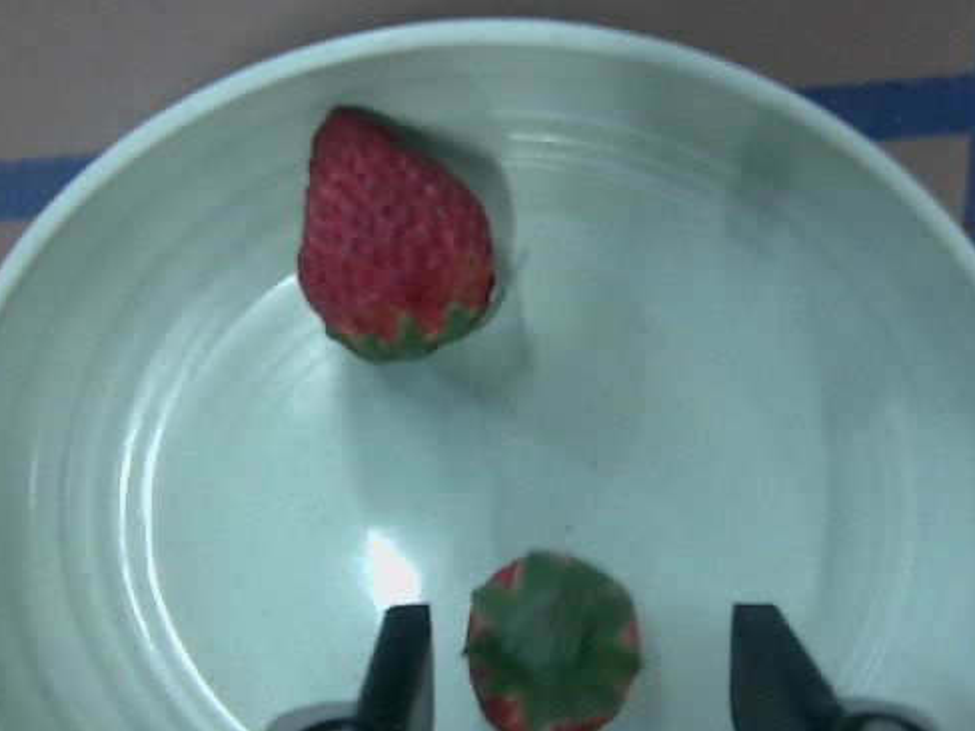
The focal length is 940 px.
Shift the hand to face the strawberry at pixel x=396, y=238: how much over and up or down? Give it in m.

The move is 0.029 m left and 0.069 m up.

